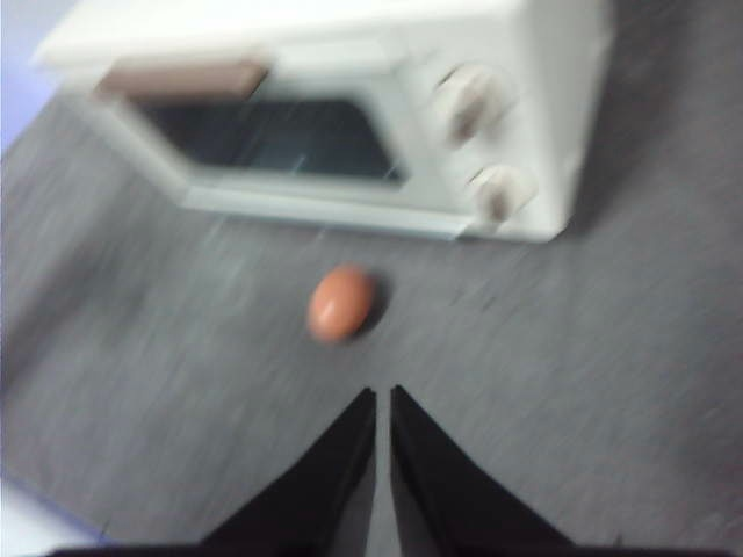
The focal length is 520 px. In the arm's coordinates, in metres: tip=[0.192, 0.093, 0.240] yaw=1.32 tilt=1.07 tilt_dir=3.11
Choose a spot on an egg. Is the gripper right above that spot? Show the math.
Egg: pixel (341, 301)
Spot straight below the gripper: below the picture
Gap right in the picture: about -0.099 m
Gap up in the picture: about 0.164 m
Picture right, in the arm's axes = (cos(yaw), sin(yaw)) = (cos(1.32), sin(1.32)) = (0.248, 0.969)
Picture up, in the arm's axes = (-sin(yaw), cos(yaw)) = (-0.969, 0.248)
Move = gap right * picture right + gap up * picture up = -0.099 * (0.248, 0.969) + 0.164 * (-0.969, 0.248) = (-0.183, -0.055) m
Target = tip + move = (0.192, 0.093) + (-0.183, -0.055) = (0.009, 0.038) m
Length of the move = sqrt((-0.183)^2 + (-0.055)^2) = 0.191 m
Lined up (within 0.02 m)? 0.191 >= 0.02, so no
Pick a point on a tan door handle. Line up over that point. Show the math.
Tan door handle: pixel (236, 78)
Spot straight below the gripper: below the picture
Gap right in the picture: about -0.093 m
Gap up in the picture: about 0.211 m
Picture right, in the arm's axes = (cos(yaw), sin(yaw)) = (cos(1.32), sin(1.32)) = (0.248, 0.969)
Picture up, in the arm's axes = (-sin(yaw), cos(yaw)) = (-0.969, 0.248)
Move = gap right * picture right + gap up * picture up = -0.093 * (0.248, 0.969) + 0.211 * (-0.969, 0.248) = (-0.228, -0.038) m
Target = tip + move = (0.192, 0.093) + (-0.228, -0.038) = (-0.036, 0.055) m
Length of the move = sqrt((-0.228)^2 + (-0.038)^2) = 0.231 m
Already lined up (within 0.02 m)? 0.231 >= 0.02, so no
